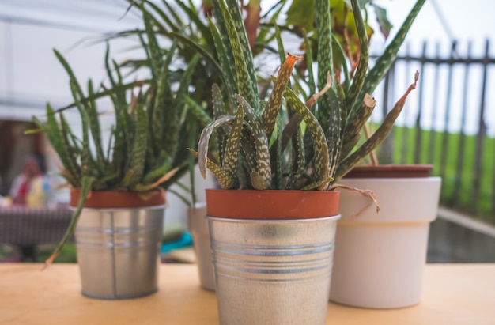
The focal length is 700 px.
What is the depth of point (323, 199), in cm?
69.3
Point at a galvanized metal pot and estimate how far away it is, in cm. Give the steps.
Pixel: (119, 249)
Opposite edges: (107, 298), (134, 198)
Apparent span = √((134 - 107)² + (298 - 198)²) = 104 px
Actual span ≈ 12.6 cm
Depth = focal length · actual span / apparent span = 700 · 12.6 / 104 = 84.8 cm
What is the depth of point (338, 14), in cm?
90.2
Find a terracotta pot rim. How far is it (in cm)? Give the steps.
Pixel: (272, 205)
Opposite edges: (207, 205), (337, 205)
Apparent span = 337 - 207 = 130 px
Actual span ≈ 12.6 cm
Depth = focal length · actual span / apparent span = 700 · 12.6 / 130 = 67.8 cm
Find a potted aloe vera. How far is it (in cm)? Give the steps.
Pixel: (121, 171)
Opposite edges: (107, 297), (147, 24)
Apparent span = √((147 - 107)² + (297 - 24)²) = 276 px
Actual span ≈ 33.6 cm
Depth = focal length · actual span / apparent span = 700 · 33.6 / 276 = 85.2 cm
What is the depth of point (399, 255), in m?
0.802
